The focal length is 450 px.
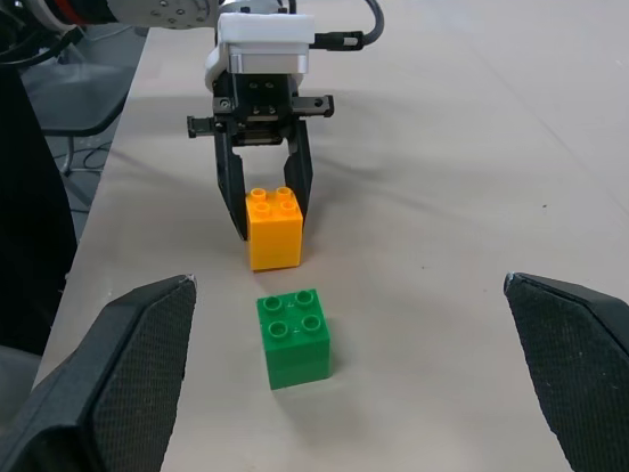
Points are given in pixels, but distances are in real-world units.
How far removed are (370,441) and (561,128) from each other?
33.2cm

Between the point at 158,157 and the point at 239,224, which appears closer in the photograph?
the point at 239,224

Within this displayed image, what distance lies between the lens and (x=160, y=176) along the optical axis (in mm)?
345

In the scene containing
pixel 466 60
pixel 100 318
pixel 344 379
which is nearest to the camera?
pixel 100 318

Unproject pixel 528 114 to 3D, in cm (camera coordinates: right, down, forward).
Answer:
(19.5, -11.1, 41.1)

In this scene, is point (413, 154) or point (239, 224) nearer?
point (239, 224)

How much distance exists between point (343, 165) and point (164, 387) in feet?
0.934

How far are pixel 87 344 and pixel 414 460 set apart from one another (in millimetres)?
166

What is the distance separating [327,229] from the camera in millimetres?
297

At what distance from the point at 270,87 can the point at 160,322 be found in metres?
0.216

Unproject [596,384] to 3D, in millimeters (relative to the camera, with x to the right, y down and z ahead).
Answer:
(45, 24, 72)

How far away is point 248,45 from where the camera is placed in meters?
0.232

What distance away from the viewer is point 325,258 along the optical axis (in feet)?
0.912

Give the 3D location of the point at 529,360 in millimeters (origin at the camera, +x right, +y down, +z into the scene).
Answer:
(44, 26, 92)

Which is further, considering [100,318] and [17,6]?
[17,6]

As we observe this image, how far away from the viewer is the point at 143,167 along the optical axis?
1.163 ft

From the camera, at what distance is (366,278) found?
0.265 meters

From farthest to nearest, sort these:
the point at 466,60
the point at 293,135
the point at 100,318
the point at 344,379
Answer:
the point at 466,60
the point at 293,135
the point at 344,379
the point at 100,318

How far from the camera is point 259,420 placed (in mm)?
204

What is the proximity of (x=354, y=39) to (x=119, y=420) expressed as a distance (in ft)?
0.976

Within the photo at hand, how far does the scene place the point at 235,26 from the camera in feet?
0.739

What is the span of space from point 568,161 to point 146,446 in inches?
14.90

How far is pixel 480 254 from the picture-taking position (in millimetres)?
280
